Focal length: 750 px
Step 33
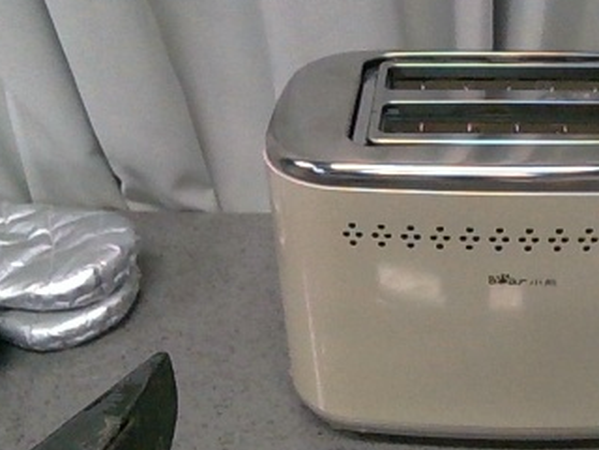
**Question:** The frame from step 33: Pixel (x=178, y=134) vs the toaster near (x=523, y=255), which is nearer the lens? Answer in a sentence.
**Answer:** Of pixel (x=178, y=134) and the toaster near (x=523, y=255), nearest the camera position is the toaster near (x=523, y=255).

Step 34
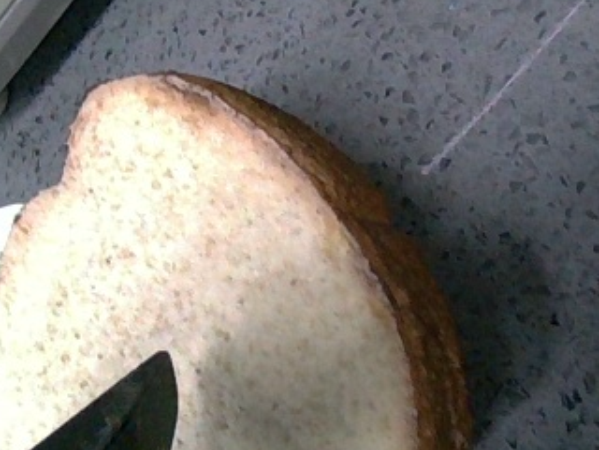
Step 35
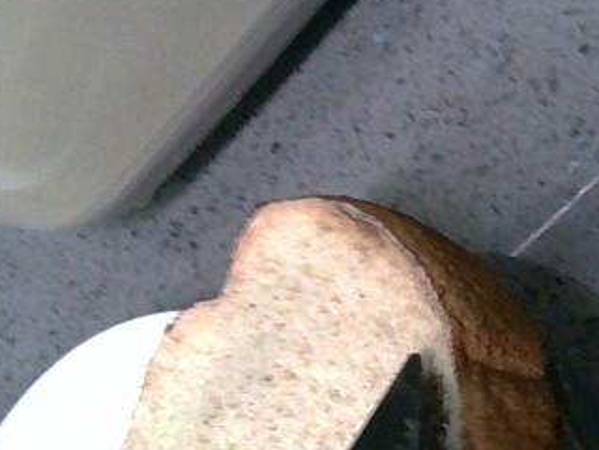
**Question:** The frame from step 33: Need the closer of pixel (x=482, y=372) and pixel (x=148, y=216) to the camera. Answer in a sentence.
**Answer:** Comparing pixel (x=482, y=372) and pixel (x=148, y=216), the smaller distance from the camera belongs to pixel (x=482, y=372).

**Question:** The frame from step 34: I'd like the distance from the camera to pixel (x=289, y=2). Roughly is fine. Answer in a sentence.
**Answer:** The estimated depth of pixel (x=289, y=2) from the camera is 166 mm.

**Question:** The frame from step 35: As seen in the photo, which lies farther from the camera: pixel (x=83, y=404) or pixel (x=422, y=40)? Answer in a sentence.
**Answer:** Of pixel (x=83, y=404) and pixel (x=422, y=40), the camera is farther from pixel (x=83, y=404).

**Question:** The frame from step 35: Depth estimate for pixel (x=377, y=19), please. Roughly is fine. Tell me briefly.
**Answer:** Pixel (x=377, y=19) has a depth from the camera of 174 mm.

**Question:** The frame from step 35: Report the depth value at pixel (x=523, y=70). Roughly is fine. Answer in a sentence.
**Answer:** The distance from the camera to pixel (x=523, y=70) comes out to 147 mm.

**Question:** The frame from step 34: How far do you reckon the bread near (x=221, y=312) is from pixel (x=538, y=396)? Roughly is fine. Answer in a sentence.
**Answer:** Between the bread near (x=221, y=312) and pixel (x=538, y=396), the distance is 52 mm.

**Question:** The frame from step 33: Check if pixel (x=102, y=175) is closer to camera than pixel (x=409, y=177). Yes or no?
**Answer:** no

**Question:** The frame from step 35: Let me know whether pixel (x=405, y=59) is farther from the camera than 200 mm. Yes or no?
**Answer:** no

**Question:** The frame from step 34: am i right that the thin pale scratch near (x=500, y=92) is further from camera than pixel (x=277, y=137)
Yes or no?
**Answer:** yes

